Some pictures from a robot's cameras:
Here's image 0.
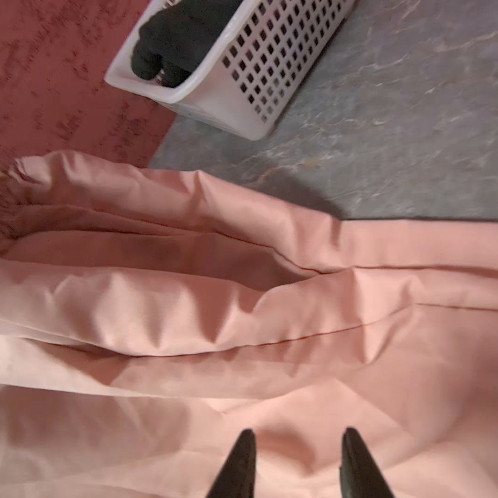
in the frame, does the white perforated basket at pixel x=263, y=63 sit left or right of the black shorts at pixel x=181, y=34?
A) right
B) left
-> A)
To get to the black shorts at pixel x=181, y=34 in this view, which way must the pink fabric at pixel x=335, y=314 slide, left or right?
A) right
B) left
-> B)
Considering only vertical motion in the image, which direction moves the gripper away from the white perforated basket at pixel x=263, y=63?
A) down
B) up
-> A)
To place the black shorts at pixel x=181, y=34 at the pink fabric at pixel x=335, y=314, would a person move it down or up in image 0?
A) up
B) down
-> B)
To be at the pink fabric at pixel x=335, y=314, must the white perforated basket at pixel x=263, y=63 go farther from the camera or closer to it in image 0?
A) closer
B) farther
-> A)
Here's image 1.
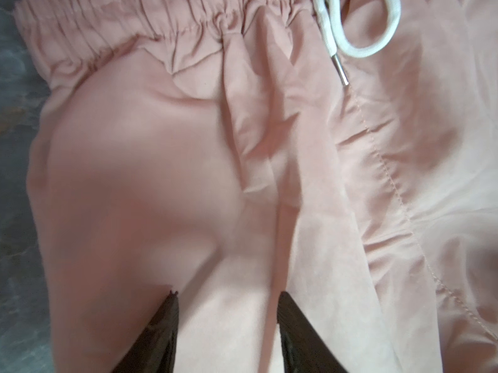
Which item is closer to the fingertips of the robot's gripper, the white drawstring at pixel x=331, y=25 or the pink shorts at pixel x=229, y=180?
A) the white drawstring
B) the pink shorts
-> B)
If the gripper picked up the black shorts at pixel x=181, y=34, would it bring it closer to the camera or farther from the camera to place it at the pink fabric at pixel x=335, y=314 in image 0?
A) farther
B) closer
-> B)
